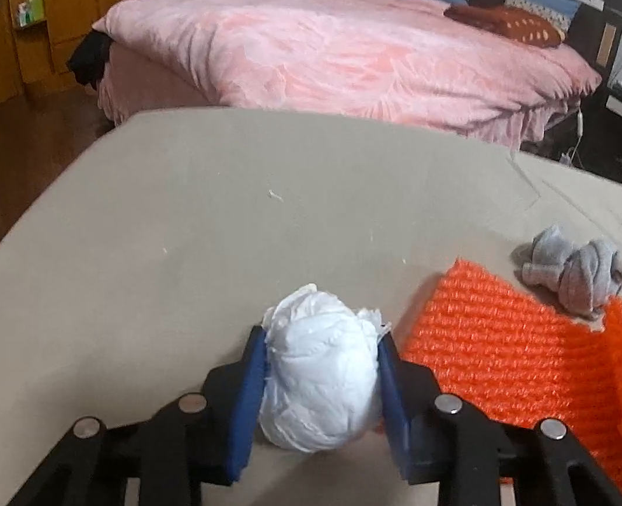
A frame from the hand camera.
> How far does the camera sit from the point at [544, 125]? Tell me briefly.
103.0 cm, roughly.
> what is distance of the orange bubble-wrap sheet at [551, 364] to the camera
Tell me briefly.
Around 13.1 cm.
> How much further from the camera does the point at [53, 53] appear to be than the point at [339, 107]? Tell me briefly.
Close to 141.6 cm.
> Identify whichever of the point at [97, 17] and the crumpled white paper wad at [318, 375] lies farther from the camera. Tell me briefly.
the point at [97, 17]
